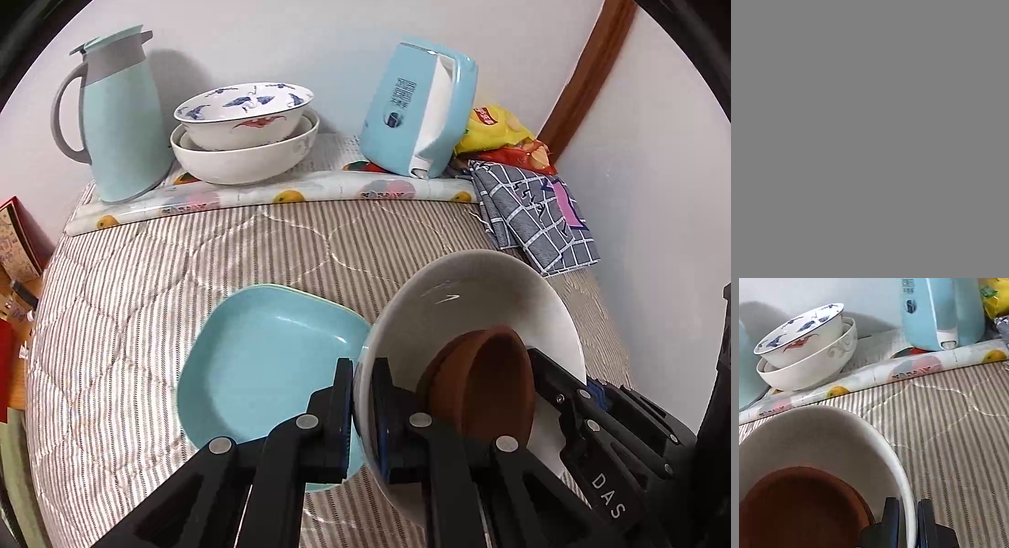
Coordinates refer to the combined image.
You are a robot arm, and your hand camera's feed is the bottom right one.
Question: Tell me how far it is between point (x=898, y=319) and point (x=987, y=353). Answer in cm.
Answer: Around 23.7 cm, point to point.

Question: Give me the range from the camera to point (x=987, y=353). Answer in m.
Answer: The depth is 0.337 m.

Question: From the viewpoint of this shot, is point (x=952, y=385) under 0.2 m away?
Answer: No

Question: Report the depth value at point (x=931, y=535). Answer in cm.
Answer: The camera is 8.1 cm from point (x=931, y=535).

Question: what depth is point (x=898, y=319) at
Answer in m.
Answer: Roughly 0.512 m from the viewpoint.

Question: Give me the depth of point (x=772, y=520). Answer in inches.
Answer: Roughly 4.4 in.

